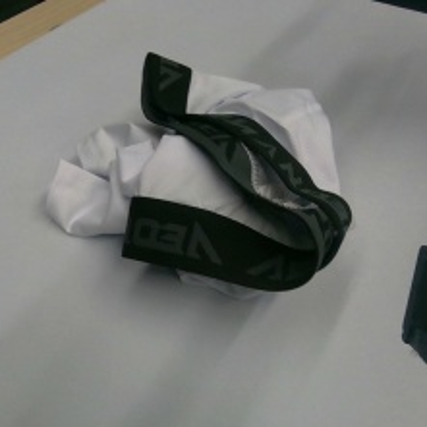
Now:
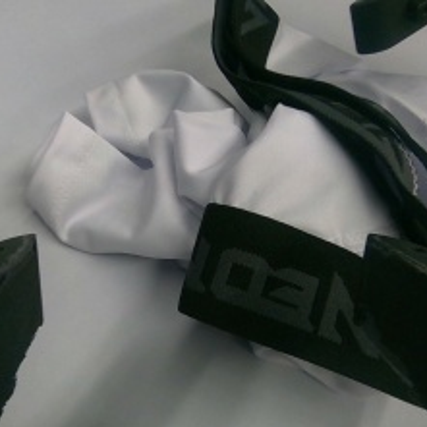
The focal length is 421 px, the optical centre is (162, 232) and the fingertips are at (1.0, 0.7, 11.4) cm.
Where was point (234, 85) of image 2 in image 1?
[156, 124]
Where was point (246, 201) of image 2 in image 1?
[147, 192]
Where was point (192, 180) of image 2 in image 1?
[126, 186]
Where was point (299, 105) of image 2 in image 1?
[177, 132]
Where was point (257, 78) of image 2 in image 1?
[161, 119]
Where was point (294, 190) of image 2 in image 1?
[173, 181]
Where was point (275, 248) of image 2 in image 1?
[161, 214]
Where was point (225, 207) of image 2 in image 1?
[137, 197]
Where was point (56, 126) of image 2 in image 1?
[56, 168]
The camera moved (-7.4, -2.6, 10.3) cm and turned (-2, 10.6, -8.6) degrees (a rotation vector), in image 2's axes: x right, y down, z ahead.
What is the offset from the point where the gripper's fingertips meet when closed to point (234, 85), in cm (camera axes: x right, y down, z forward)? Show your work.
Match in image 1: (156, 124)
Lens distortion: small
Without the rotation = (156, 124) rotated by (2, -10.6, 8.6) degrees = (95, 101)
Disparity in x = 95 - 234 = -139 px
Pixels from centre = 95 - 162 = -67 px
Depth = (focal length × move right - pixels from centre × move ahead) / disparity = (421 × (-7.4) - (-67) × 10.3) / (-139) = (-3115.4 - (-690.1)) / (-139) = -2425.3 / (-139) = 17.4 cm
Right of the camera = (x - centre x) × depth / focal length = (234 - 162) × 17.4 / 421 = 3.0 cm
Down from the camera = (y - centre y) × depth / focal length = (85 - 232) × 17.4 / 421 = -6.1 cm
Offset = (right, down, depth) - fingertips = (3.0, -6.1, 17.4) - (1.0, 0.7, 11.4) = (2.0, -6.8, 6.0) cm
Between the fingers? no
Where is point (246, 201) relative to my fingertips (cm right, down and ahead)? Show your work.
Match in image 1: (147, 192)
Lens distortion: small
Without the rotation = (147, 192) rotated by (2, -10.6, 8.6) degrees = (75, 168)
Disparity in x = 75 - 246 = -171 px
Pixels from centre = 75 - 162 = -87 px
Depth = (focal length × move right - pixels from centre × move ahead) / disparity = (421 × (-7.4) - (-87) × 10.3) / (-171) = (-3115.4 - (-896.1)) / (-171) = -2219.3 / (-171) = 13.0 cm
Right of the camera = (x - centre x) × depth / focal length = (246 - 162) × 13.0 / 421 = 2.6 cm
Down from the camera = (y - centre y) × depth / focal length = (201 - 232) × 13.0 / 421 = -1.0 cm
Offset = (right, down, depth) - fingertips = (2.6, -1.0, 13.0) - (1.0, 0.7, 11.4) = (1.6, -1.7, 1.6) cm
Between the fingers? no
